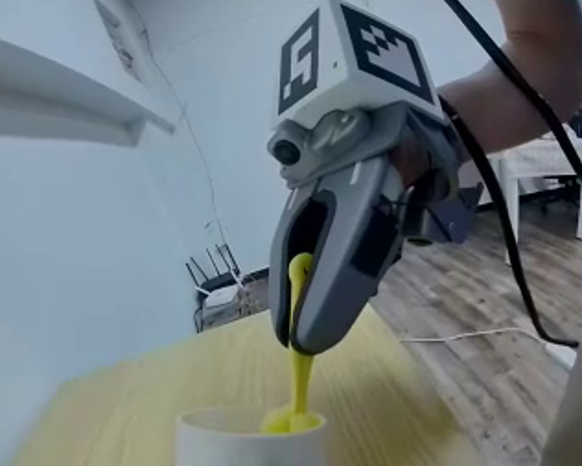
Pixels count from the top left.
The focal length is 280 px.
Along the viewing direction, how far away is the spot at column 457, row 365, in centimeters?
I'd estimate 103.8 centimeters.

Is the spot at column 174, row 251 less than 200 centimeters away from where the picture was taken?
yes

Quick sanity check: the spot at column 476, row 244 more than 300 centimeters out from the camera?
no

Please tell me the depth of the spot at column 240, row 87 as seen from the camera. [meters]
2.158 meters, roughly.

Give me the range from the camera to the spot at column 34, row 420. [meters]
I'd estimate 0.292 meters.

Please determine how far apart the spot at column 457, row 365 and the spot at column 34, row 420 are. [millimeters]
Roughly 1425 millimeters in a straight line.

